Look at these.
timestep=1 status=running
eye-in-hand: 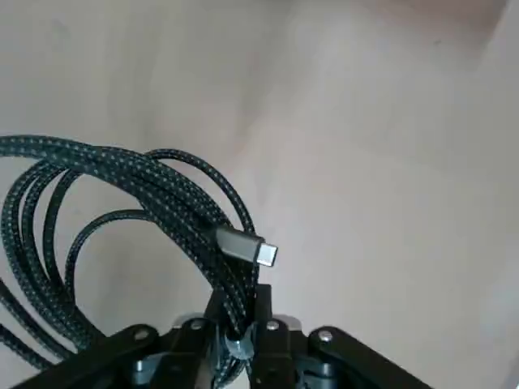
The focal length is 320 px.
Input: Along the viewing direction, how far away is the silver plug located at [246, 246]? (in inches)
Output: That's 4.8 inches.
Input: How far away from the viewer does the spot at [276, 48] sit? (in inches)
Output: That's 12.6 inches.
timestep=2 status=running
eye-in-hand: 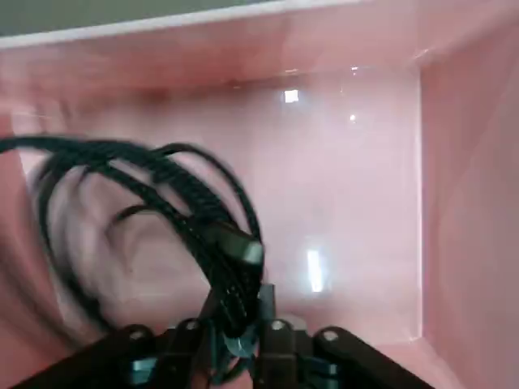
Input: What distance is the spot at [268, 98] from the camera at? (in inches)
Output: I'd estimate 8.7 inches.
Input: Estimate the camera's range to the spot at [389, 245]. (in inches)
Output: The depth is 9.4 inches.
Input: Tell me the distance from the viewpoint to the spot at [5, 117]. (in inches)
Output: About 8.9 inches from the camera.
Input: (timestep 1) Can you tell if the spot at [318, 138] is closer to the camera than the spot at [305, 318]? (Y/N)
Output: Y
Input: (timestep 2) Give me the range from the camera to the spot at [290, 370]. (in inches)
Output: Approximately 3.1 inches.
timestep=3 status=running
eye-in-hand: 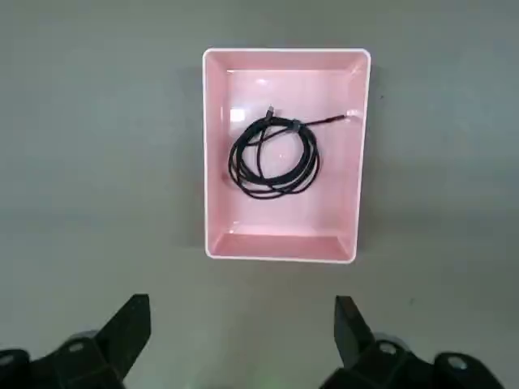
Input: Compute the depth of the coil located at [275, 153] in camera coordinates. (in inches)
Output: Approximately 22.8 inches.
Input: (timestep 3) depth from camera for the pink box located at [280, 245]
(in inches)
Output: 22.3 inches, roughly.
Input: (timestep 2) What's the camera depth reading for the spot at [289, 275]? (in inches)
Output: Close to 9.7 inches.
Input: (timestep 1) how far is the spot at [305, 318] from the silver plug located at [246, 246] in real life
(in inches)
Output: Approximately 12.5 inches.
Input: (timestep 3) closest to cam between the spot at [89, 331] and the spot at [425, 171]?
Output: Closer: the spot at [425, 171]
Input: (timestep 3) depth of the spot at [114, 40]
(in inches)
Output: Roughly 21.8 inches from the viewpoint.
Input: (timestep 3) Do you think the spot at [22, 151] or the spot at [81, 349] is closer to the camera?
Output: The spot at [81, 349] sits closer.
